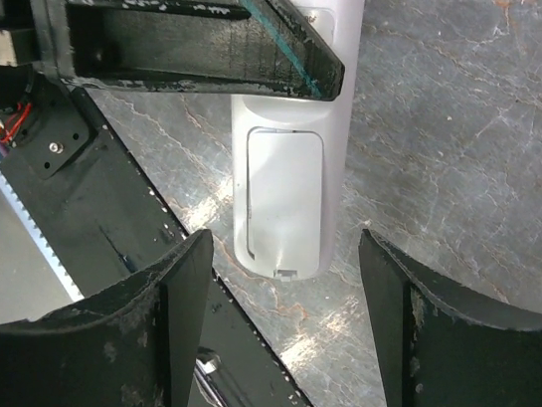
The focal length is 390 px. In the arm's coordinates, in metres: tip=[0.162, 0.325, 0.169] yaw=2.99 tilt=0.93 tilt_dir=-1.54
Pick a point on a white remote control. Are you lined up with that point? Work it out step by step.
White remote control: at (287, 141)
Where the gripper would land if it went straight down: (287, 235)
Error right in the picture ~ 0.005 m
Error up in the picture ~ 0.035 m
Picture right, in the arm's axes = (cos(yaw), sin(yaw)) = (cos(2.99), sin(2.99)) = (-0.989, 0.151)
Picture up, in the arm's axes = (-sin(yaw), cos(yaw)) = (-0.151, -0.989)
Move = error right * picture right + error up * picture up = 0.005 * (-0.989, 0.151) + 0.035 * (-0.151, -0.989) = (-0.010, -0.034) m
Target = tip + move = (0.162, 0.325) + (-0.010, -0.034) = (0.152, 0.291) m
Length of the move = sqrt((-0.010)**2 + (-0.034)**2) = 0.035 m
Lined up (within 0.02 m)? 0.035 >= 0.02, so no
